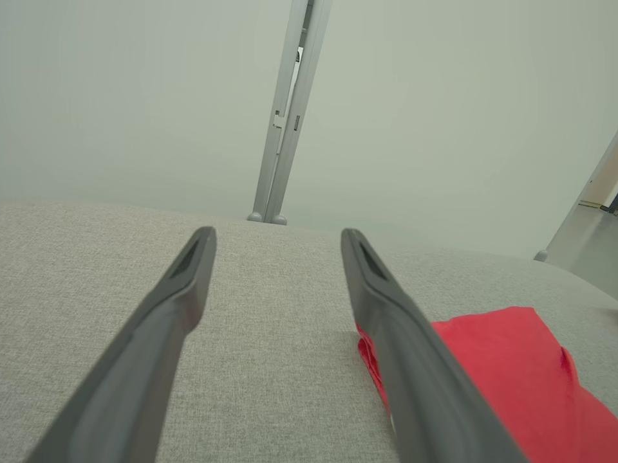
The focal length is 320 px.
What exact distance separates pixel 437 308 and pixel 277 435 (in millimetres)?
242

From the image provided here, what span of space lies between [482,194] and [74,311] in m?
1.019

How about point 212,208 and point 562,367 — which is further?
point 212,208

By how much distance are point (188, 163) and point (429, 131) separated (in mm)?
603

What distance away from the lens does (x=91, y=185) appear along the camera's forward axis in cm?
66.0

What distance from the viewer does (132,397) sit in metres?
0.055

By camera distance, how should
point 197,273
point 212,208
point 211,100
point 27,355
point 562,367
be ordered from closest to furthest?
point 197,273 < point 27,355 < point 562,367 < point 211,100 < point 212,208

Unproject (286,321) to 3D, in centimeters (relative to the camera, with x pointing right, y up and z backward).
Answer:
(-2.1, -8.3, -29.4)

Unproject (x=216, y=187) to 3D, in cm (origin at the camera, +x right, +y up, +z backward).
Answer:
(-22.4, 10.8, -74.4)

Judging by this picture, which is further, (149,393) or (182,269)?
(182,269)

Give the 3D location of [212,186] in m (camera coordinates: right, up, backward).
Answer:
(-0.233, 0.110, -0.741)

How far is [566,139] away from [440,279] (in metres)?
0.818

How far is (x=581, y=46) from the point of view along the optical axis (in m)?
0.834

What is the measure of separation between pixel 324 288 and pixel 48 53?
682 mm

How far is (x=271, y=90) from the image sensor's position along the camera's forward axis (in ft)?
2.223

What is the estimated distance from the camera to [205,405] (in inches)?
8.17

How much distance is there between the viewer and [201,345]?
245 millimetres

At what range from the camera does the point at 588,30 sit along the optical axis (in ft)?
2.690

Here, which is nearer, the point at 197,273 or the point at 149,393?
the point at 149,393

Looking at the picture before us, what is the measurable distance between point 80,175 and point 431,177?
88.0 centimetres

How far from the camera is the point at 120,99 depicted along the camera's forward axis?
0.599 metres

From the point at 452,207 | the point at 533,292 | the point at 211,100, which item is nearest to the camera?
the point at 533,292

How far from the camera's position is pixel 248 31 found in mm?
613
